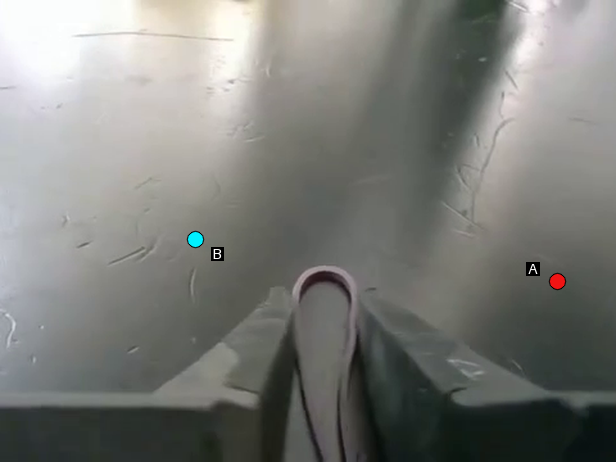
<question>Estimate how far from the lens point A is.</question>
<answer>3.6 in</answer>
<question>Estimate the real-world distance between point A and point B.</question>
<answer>3.1 in</answer>
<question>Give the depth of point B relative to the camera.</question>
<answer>3.6 in</answer>
